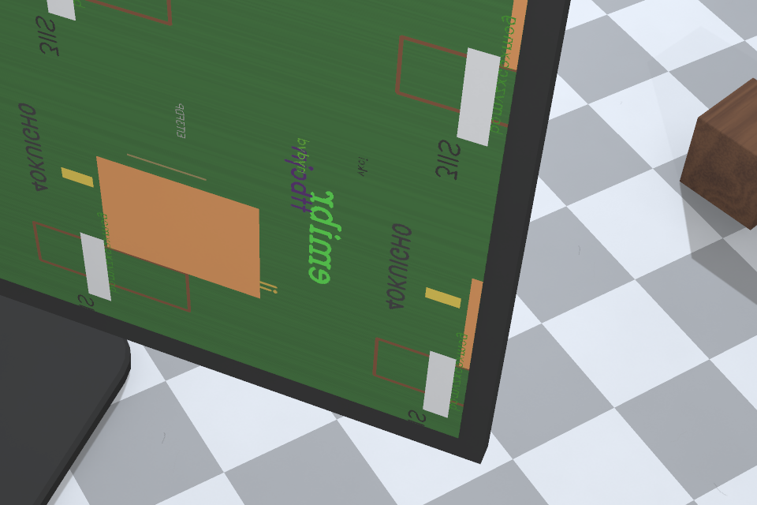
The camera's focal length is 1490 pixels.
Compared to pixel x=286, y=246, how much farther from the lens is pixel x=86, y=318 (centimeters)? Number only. 7
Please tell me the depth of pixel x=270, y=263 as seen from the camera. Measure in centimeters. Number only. 47
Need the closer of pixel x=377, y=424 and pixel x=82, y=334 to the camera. pixel x=377, y=424
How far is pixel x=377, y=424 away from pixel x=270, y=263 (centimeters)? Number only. 8
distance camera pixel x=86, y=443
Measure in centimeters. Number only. 66
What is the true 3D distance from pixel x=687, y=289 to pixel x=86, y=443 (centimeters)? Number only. 30
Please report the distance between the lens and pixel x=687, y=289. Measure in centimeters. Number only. 74
